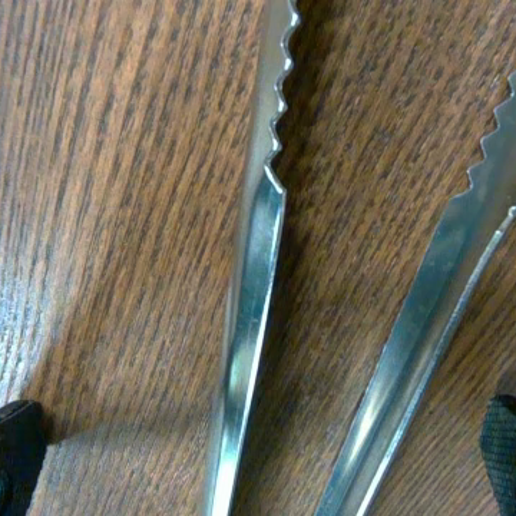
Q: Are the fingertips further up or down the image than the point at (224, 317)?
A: down
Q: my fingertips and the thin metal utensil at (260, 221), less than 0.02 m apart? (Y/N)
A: N
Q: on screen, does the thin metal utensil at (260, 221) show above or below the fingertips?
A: above
